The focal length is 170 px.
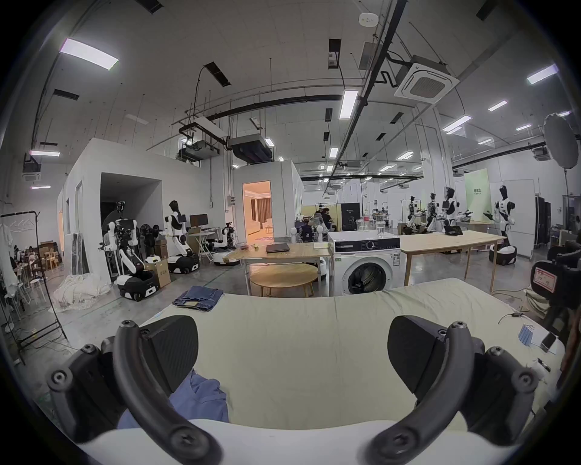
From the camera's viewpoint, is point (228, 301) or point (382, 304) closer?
point (382, 304)

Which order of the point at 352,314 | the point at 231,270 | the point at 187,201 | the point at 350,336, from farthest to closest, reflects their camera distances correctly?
the point at 187,201, the point at 231,270, the point at 352,314, the point at 350,336

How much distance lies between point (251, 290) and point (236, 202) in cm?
518.0

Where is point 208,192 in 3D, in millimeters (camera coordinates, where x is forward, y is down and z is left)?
(5837, -1523, 3051)

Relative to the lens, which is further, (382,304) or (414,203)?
(414,203)

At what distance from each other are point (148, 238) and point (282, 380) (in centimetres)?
462.4

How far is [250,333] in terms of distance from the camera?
2.197 feet

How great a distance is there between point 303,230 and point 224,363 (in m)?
2.425

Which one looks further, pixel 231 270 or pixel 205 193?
pixel 205 193

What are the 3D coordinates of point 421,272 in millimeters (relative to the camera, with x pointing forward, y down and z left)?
(2493, 706, -2372)

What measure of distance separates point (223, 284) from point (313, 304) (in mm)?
2210

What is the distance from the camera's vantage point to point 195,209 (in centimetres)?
531.0

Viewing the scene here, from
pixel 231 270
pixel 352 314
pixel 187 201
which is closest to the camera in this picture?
pixel 352 314

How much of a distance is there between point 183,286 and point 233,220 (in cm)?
417.0

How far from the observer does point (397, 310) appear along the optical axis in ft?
2.357

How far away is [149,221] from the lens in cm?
402.2

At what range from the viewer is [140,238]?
3.416m

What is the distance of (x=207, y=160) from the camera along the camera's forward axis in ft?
18.777

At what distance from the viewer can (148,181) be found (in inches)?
142.31

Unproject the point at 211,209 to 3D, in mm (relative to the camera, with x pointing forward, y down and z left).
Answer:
(5889, -885, 2923)

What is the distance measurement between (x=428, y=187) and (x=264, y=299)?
699.7cm

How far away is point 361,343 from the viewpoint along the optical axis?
551 millimetres

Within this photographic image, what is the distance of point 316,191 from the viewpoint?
8.210 m
